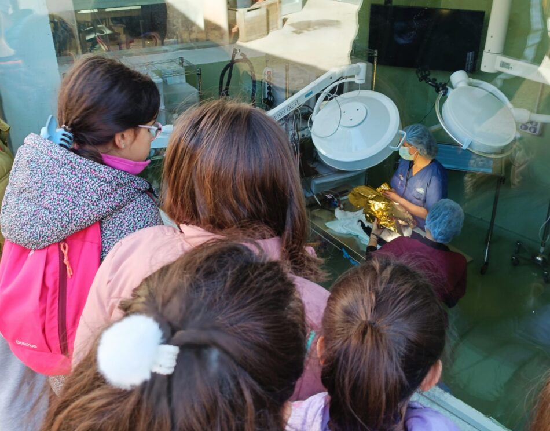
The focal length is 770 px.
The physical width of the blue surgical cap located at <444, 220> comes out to 0.22 m.
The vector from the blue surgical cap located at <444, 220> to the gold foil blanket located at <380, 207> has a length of 0.63 m.
